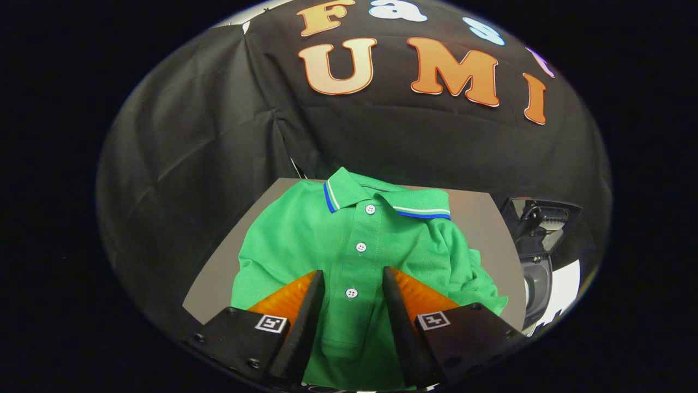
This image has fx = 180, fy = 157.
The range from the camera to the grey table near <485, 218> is 23.4 cm.
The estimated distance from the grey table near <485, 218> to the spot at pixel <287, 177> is 99.0 cm.
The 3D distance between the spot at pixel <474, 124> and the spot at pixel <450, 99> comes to 16.5 cm.
